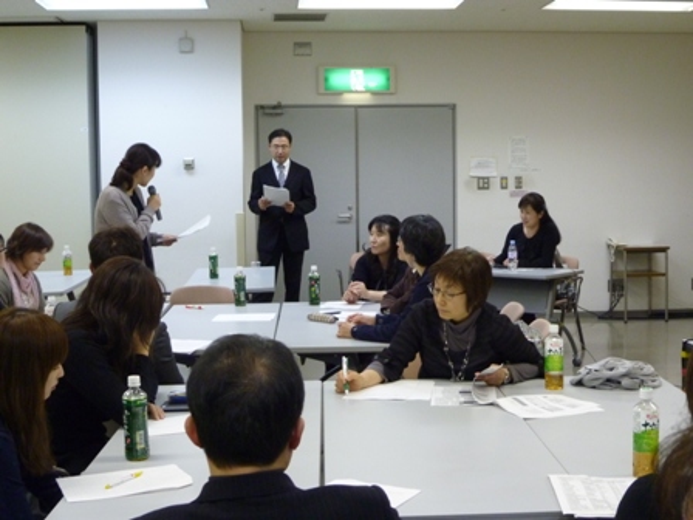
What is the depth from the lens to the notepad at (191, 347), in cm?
452.0
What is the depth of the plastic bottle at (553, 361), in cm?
353.0
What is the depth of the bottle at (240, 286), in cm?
581.9
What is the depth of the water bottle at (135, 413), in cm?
269.0
